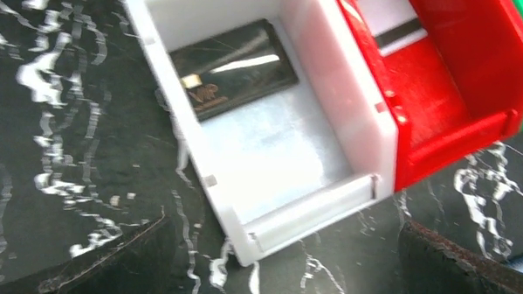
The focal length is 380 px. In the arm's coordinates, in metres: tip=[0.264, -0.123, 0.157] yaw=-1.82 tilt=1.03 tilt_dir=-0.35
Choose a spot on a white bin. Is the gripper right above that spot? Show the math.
White bin: at (292, 157)
Where the gripper would land: (260, 230)
Error right in the picture ~ 0.030 m
Error up in the picture ~ 0.058 m
Picture right, in the arm's axes = (cos(yaw), sin(yaw)) = (cos(-1.82), sin(-1.82)) = (-0.247, -0.969)
Picture up, in the arm's axes = (-sin(yaw), cos(yaw)) = (0.969, -0.247)
Move = error right * picture right + error up * picture up = 0.030 * (-0.247, -0.969) + 0.058 * (0.969, -0.247) = (0.049, -0.043) m
Goal = tip + move = (0.264, -0.123) + (0.049, -0.043) = (0.313, -0.166) m
Distance to move = sqrt(0.049**2 + (-0.043)**2) = 0.065 m
Lined up (within 0.02 m)? 0.065 >= 0.02, so no
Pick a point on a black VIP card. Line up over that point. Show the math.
Black VIP card: at (233, 67)
Where the gripper would land: (260, 230)
Error right in the picture ~ -0.018 m
Error up in the picture ~ 0.125 m
Picture right, in the arm's axes = (cos(yaw), sin(yaw)) = (cos(-1.82), sin(-1.82)) = (-0.247, -0.969)
Picture up, in the arm's axes = (-sin(yaw), cos(yaw)) = (0.969, -0.247)
Move = error right * picture right + error up * picture up = -0.018 * (-0.247, -0.969) + 0.125 * (0.969, -0.247) = (0.126, -0.013) m
Goal = tip + move = (0.264, -0.123) + (0.126, -0.013) = (0.390, -0.136) m
Distance to move = sqrt(0.126**2 + (-0.013)**2) = 0.127 m
Lined up before the move (within 0.02 m)? 0.127 >= 0.02, so no
